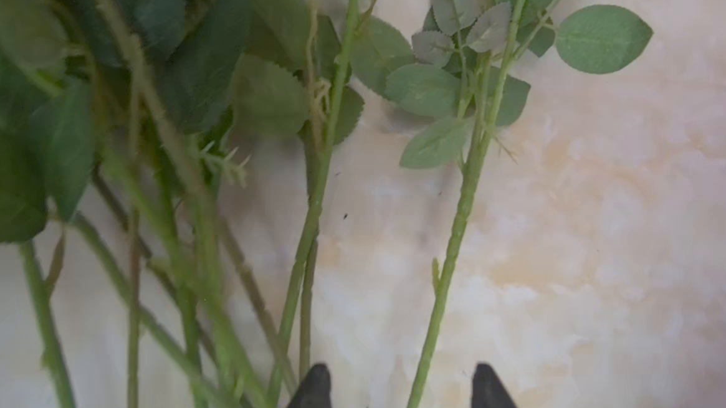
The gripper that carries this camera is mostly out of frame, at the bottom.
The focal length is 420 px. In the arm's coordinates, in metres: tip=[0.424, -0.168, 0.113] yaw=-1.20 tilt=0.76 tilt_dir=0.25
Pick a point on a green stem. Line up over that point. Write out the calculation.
Green stem: pixel (54, 356)
Spot straight below the gripper: (370, 335)
Error right in the image ~ -0.117 m
Error up in the image ~ -0.002 m
Image right, in the arm's axes = (cos(yaw), sin(yaw)) = (cos(-1.20), sin(-1.20)) = (0.362, -0.932)
Image up, in the arm's axes = (-sin(yaw), cos(yaw)) = (0.932, 0.362)
Move = error right * image right + error up * image up = -0.117 * (0.362, -0.932) + (-0.002) * (0.932, 0.362) = (-0.044, 0.108) m
Target = tip + move = (0.424, -0.168) + (-0.044, 0.108) = (0.380, -0.060) m
Distance to move = sqrt((-0.044)**2 + 0.108**2) = 0.117 m
Lined up before moving (within 0.02 m)? 0.117 >= 0.02, so no
